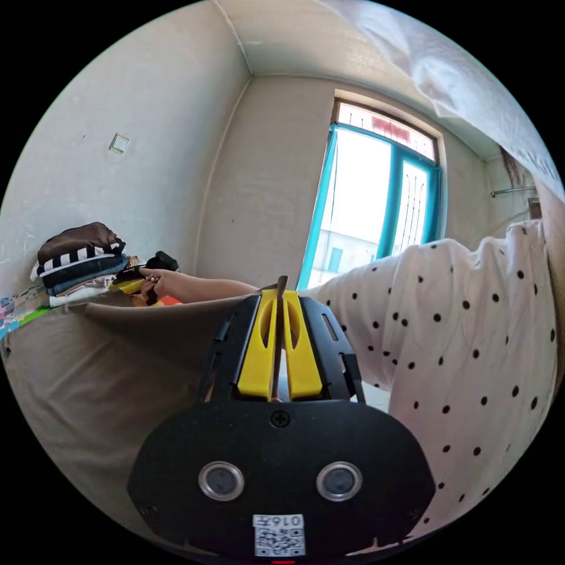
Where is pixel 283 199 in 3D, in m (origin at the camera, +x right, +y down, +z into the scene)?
(-0.010, -1.029, 1.767)

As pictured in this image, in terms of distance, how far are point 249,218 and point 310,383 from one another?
6.805 feet

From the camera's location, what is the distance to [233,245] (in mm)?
2025

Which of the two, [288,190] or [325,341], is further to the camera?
[288,190]

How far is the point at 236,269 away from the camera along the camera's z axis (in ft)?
7.00

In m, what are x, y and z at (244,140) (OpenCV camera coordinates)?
(-0.490, -1.787, 1.508)

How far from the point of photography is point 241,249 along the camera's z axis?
6.673ft

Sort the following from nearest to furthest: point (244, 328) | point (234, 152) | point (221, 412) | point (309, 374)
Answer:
point (221, 412) → point (309, 374) → point (244, 328) → point (234, 152)

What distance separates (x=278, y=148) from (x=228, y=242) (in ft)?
4.33

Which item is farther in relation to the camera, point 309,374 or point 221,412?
point 309,374

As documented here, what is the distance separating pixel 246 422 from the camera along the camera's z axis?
4.4cm

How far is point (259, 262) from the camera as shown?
2.08 m

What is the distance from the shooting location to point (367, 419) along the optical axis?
0.140 feet

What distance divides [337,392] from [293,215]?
1985mm

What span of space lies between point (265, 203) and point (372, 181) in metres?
1.44

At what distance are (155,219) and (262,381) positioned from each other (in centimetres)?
185.4

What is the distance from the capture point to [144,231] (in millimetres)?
1158

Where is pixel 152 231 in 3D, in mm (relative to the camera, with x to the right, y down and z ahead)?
(-1293, -553, 1250)

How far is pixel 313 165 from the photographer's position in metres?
1.58

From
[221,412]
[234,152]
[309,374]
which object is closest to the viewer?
[221,412]

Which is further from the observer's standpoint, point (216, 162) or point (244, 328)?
point (216, 162)

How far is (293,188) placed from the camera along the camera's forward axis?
5.599ft

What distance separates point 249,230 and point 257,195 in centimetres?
44.2
